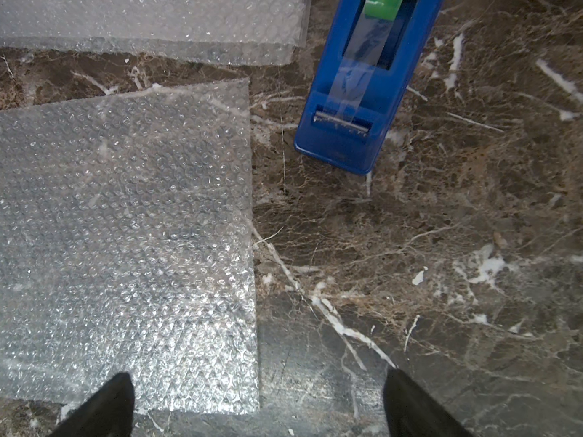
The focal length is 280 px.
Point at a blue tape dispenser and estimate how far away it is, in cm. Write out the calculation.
Position in the image: (359, 106)
Edges: (326, 43), (411, 77)
Apparent size = sqrt((411 - 326)^2 + (77 - 43)^2) = 92 px
Actual size: about 5.5 cm
Distance = focal length * actual size / apparent size = 280 * 5.5 / 92 = 16.7 cm
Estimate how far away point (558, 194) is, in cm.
19.7
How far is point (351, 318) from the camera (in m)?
0.22
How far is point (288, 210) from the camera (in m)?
0.23
